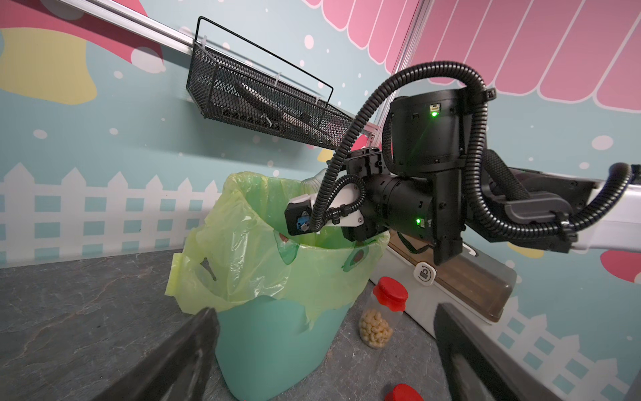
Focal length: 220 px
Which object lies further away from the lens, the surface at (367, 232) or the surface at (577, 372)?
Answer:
The surface at (577, 372)
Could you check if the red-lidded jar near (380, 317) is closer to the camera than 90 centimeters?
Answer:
Yes
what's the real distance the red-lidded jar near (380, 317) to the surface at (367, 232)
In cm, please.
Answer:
26.4 centimeters
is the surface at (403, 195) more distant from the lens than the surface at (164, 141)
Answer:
No
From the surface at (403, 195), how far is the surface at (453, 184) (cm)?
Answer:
5.0 centimeters
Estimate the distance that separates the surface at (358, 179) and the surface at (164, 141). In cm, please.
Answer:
45.4 centimeters
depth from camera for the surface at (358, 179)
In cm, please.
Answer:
25.2 centimeters
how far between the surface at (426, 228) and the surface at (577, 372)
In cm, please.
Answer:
69.5 centimeters
